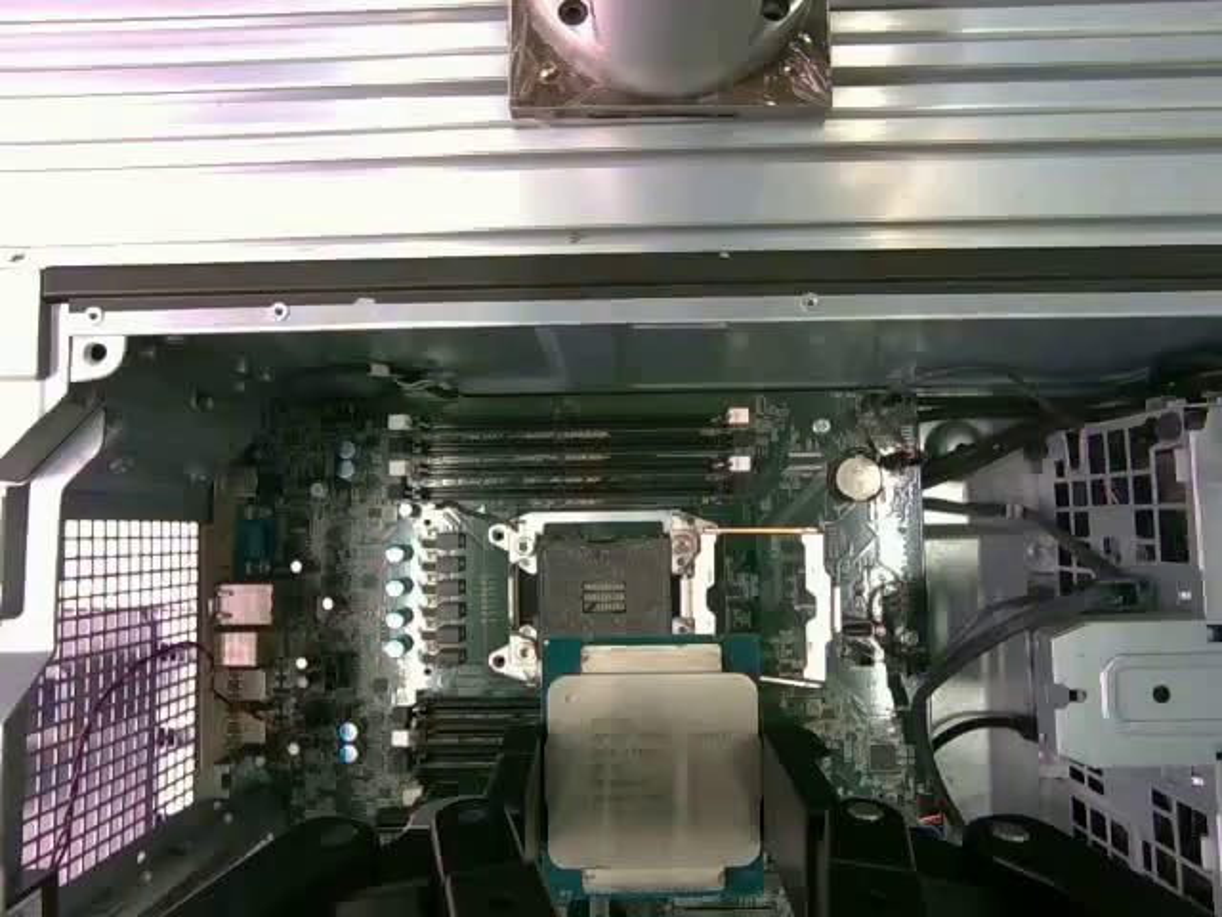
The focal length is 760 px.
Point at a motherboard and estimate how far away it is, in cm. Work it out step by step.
Pixel: (422, 539)
Endpoints: (212, 613), (923, 613)
Apparent size = 923 - 212 = 711 px
Real size ≈ 30.3 cm
Depth = focal length * real size / apparent size = 760 * 30.3 / 711 = 32.4 cm
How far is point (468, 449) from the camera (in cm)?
34.2
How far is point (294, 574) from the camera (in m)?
0.338
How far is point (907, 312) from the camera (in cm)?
19.5
